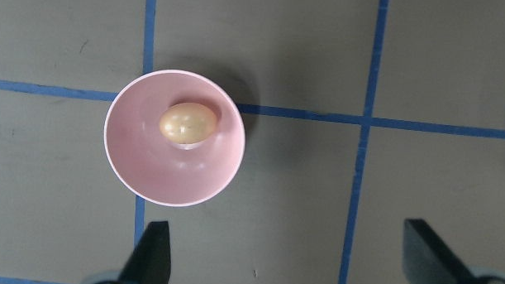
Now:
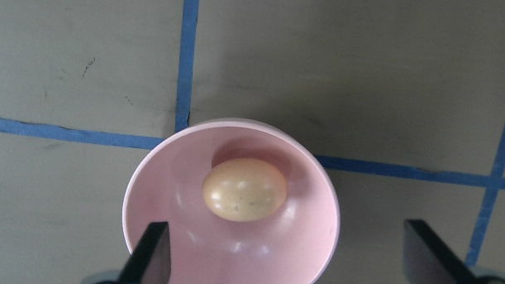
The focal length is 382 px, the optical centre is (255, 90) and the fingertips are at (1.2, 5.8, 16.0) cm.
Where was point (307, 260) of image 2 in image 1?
[227, 169]
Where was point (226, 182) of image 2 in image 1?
[175, 116]
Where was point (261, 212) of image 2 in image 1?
[198, 137]
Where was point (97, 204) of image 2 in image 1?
[91, 143]
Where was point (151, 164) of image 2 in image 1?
[123, 102]
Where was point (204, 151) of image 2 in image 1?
[162, 98]
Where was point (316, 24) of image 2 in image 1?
[234, 13]
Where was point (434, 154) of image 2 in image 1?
[321, 101]
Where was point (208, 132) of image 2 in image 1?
[162, 82]
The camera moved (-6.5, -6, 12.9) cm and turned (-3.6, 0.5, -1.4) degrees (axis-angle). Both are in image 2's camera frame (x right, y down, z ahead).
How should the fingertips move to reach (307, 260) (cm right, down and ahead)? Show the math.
Match in image 1: (227, 169)
Lens distortion: small
Corrected for the turn = (227, 169) rotated by (3.6, -0.5, 1.4) degrees = (222, 144)
Parallax in y = 144 - 260 = -116 px
Pixels from centre = 144 - 90 = 54 px
Depth = (focal length * move down - pixels from centre * move ahead) / parallax = (382 * (-6) - 54 * 12.9) / (-116) = (-2292 - 696.6) / (-116) = -2988.6 / (-116) = 25.8 cm
Right of the camera = (x - centre x) * depth / focal length = (307 - 255) * 25.8 / 382 = 3.5 cm
Down from the camera = (y - centre y) * depth / focal length = (260 - 90) * 25.8 / 382 = 11.5 cm
Offset = (right, down, depth) - fingertips = (3.5, 11.5, 25.8) - (1.2, 5.8, 16.0) = (2.3, 5.7, 9.8) cm
Would the fingertips close on that exact spot? no
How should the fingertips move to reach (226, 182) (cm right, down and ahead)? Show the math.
Match in image 1: (175, 116)
Lens distortion: small
Corrected for the turn = (175, 116) rotated by (3.6, -0.5, 1.4) degrees = (171, 90)
Parallax in y = 90 - 182 = -92 px
Pixels from centre = 90 - 90 = 0 px
Depth = (focal length * move down - pixels from centre * move ahead) / parallax = (382 * (-6) - 0 * 12.9) / (-92) = (-2292 - 0) / (-92) = -2292 / (-92) = 24.9 cm
Right of the camera = (x - centre x) * depth / focal length = (226 - 255) * 24.9 / 382 = -1.9 cm
Down from the camera = (y - centre y) * depth / focal length = (182 - 90) * 24.9 / 382 = 6.0 cm
Offset = (right, down, depth) - fingertips = (-1.9, 6.0, 24.9) - (1.2, 5.8, 16.0) = (-3.1, 0.2, 8.9) cm
Would the fingertips close on that exact spot? no
